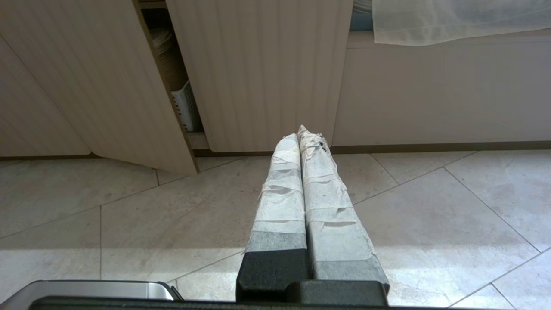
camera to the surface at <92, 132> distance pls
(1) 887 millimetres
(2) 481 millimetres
1

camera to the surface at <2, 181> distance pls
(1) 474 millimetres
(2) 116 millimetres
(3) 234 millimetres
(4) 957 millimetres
4

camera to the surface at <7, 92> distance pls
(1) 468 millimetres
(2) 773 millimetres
2

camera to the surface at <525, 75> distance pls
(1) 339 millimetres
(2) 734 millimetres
2

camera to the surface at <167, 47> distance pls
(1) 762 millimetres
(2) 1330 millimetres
1

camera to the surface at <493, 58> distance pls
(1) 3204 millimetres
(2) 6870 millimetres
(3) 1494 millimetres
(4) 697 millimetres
4

